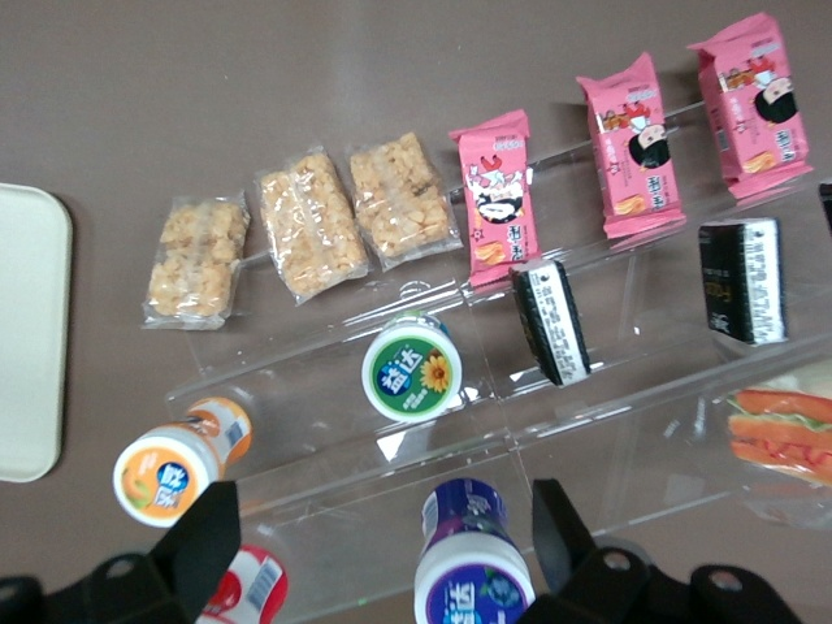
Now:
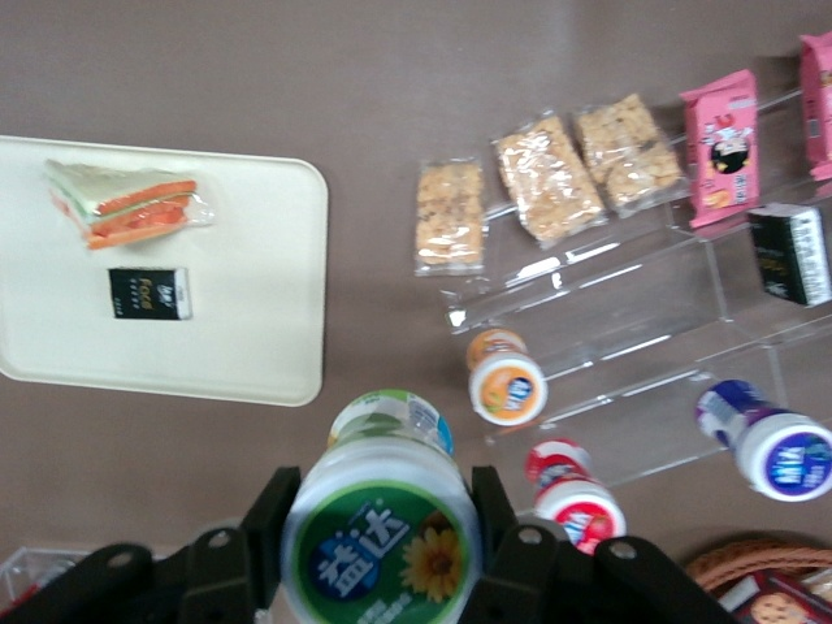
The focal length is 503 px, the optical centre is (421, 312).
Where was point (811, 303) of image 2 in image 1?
[564, 382]
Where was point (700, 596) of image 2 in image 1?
on the gripper
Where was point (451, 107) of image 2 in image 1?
[216, 139]
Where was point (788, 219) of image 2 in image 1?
[526, 274]
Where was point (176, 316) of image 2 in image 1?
out of view
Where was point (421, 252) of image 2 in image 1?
[151, 301]
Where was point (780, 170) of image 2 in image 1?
[588, 228]
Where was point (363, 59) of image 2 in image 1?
[119, 81]
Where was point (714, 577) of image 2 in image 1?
out of view
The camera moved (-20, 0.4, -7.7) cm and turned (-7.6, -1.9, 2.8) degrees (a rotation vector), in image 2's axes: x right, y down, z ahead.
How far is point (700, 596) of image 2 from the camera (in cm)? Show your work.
In image 1: it moves with the camera, so can't triangulate
Depth by eye: about 8.6 cm
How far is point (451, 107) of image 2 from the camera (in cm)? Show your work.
In image 1: (216, 139)
Lens distortion: small
Without the rotation = (216, 139) rotated by (7.6, 1.9, -2.8) degrees = (214, 74)
Parallax in x = 214 - 451 = -237 px
Pixels from centre = 214 - 421 = -207 px
Depth = (focal length * move right - pixels from centre * move ahead) / parallax = (503 * (-20) - (-207) * (-7.7)) / (-237) = (-10060 - 1593.9) / (-237) = -11653.9 / (-237) = 49.2 cm
